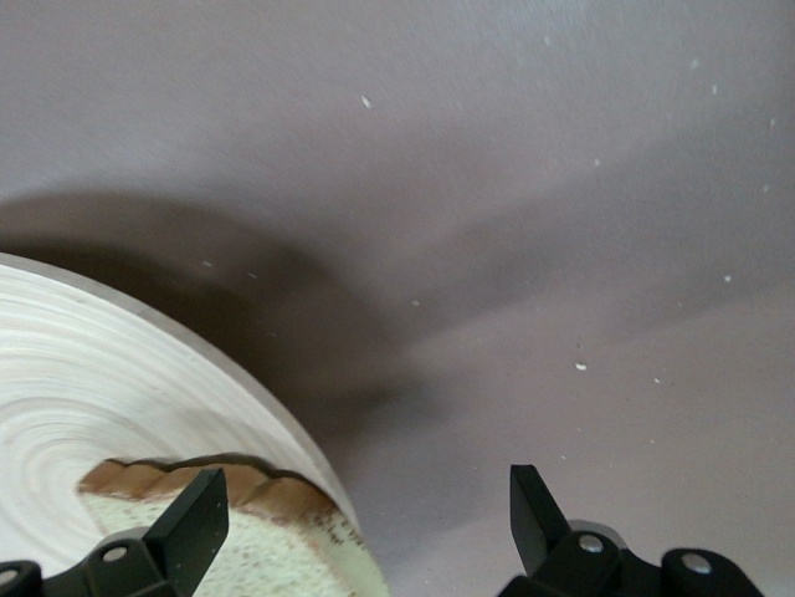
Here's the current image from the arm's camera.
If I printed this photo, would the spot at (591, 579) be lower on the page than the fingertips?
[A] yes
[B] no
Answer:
A
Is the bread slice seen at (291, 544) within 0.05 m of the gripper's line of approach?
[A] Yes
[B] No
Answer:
B
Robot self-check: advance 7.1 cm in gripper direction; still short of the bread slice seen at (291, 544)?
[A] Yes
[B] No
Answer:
B
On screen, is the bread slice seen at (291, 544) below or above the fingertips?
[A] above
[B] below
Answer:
B
